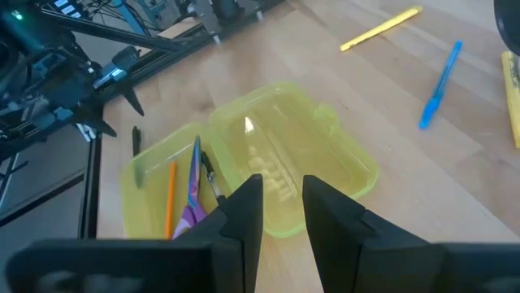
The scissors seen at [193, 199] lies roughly 25 cm from the fingertips.
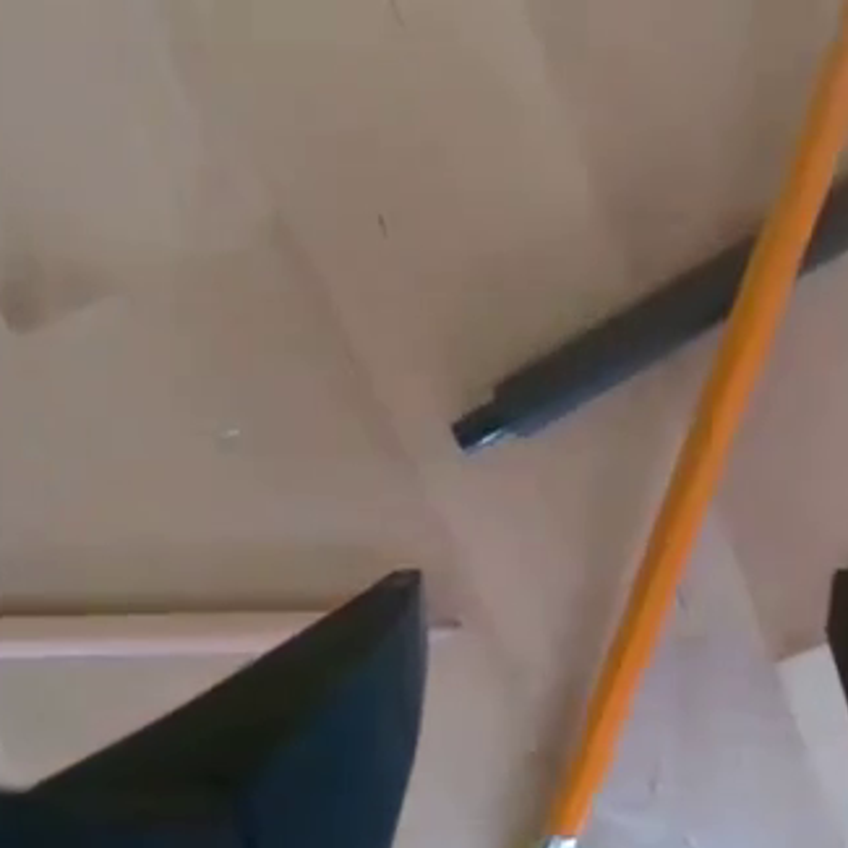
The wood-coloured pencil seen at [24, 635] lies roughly 11 cm from the fingertips.
